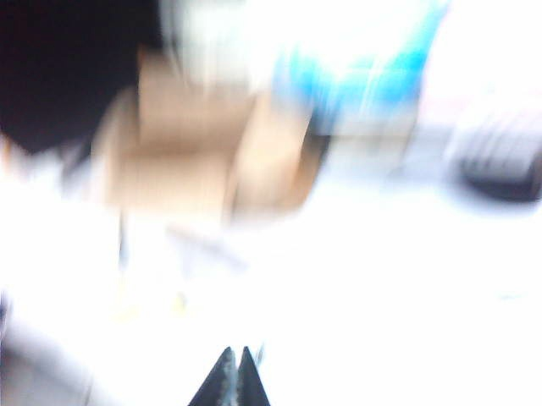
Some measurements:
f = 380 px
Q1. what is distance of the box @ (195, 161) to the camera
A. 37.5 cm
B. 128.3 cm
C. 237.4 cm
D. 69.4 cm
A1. A

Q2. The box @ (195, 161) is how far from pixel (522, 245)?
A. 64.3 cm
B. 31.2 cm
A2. B

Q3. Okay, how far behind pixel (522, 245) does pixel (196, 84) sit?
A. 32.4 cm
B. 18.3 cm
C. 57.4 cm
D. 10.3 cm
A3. D

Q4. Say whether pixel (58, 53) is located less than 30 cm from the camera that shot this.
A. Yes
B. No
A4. B

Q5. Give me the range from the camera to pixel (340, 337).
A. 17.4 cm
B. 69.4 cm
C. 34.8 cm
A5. C

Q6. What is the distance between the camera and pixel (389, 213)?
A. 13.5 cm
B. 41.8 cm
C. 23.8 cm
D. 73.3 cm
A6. B

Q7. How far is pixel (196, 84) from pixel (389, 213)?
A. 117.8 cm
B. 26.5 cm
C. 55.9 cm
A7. B

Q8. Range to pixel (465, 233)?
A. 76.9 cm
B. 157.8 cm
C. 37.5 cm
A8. C

